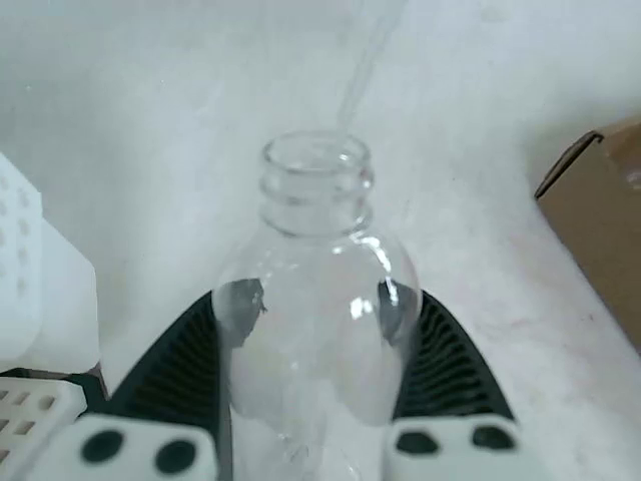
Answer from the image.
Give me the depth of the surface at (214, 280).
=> around 20.1 cm
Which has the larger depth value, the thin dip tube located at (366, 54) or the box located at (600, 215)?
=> the thin dip tube
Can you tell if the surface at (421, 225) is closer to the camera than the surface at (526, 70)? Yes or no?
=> yes
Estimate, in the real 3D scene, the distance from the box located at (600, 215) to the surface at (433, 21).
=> around 16.7 cm
